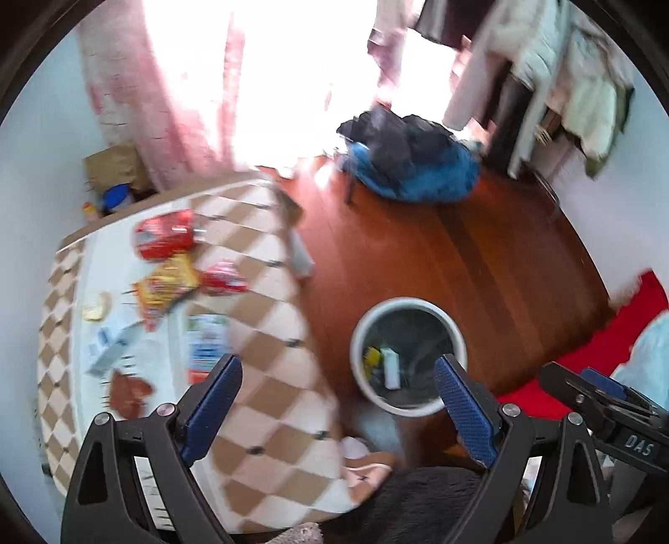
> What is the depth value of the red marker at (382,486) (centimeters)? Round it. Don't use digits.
no red marker in this image
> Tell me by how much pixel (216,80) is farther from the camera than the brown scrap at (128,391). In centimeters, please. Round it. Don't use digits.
thirty-three centimetres
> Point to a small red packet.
(224,279)
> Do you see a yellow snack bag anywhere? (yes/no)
yes
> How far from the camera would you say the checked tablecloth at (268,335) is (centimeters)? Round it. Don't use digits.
thirty-one centimetres
